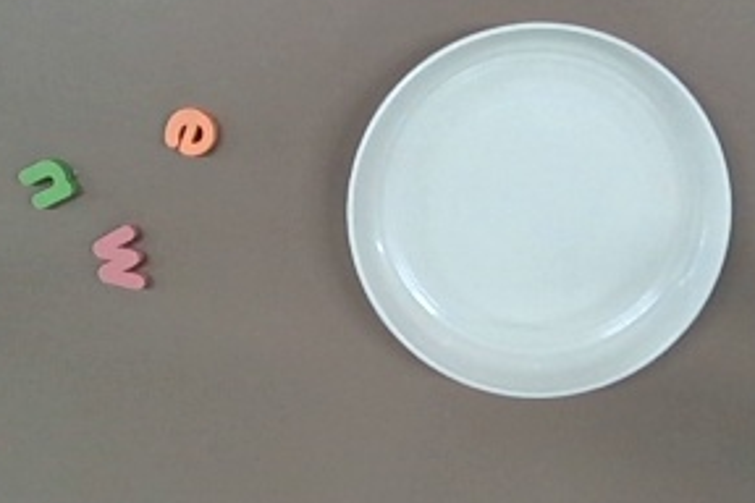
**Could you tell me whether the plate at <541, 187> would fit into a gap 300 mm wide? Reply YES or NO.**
YES.

